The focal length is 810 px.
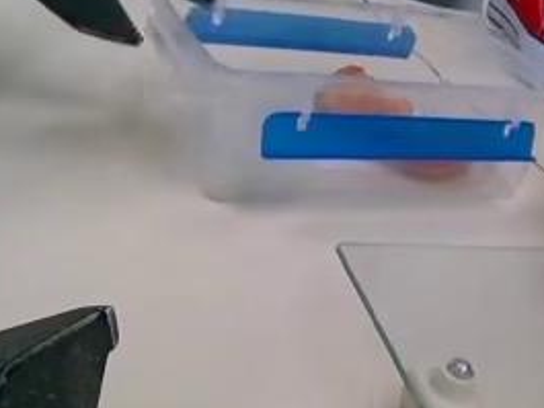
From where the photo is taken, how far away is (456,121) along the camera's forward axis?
392mm

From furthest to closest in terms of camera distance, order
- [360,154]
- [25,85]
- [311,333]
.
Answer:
1. [25,85]
2. [360,154]
3. [311,333]

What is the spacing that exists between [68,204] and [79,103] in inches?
4.12

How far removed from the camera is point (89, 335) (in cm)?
9.4

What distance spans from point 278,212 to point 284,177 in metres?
0.017

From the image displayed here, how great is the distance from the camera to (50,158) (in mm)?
395

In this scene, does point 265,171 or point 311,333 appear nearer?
point 311,333

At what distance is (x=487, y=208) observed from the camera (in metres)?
0.431

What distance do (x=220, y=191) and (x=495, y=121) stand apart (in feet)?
0.459

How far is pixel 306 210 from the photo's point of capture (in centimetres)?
39.5

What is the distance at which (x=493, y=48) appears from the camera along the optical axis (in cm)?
70.5

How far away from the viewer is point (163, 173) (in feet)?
1.319

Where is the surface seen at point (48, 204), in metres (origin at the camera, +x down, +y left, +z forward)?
(0.000, 0.095, 0.362)

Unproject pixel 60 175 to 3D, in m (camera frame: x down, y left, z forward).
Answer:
(-0.013, 0.095, 0.385)

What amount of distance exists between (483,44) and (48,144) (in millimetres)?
438

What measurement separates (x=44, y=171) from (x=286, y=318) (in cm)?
14.2

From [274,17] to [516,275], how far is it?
8.47 inches

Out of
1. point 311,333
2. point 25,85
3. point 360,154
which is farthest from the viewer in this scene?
point 25,85

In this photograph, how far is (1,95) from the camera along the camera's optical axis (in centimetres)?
44.7

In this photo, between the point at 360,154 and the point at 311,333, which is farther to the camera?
the point at 360,154

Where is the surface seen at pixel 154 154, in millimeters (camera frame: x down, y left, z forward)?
(-24, 57, 418)

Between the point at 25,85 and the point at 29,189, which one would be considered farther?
the point at 25,85

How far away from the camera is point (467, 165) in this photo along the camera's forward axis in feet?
1.347
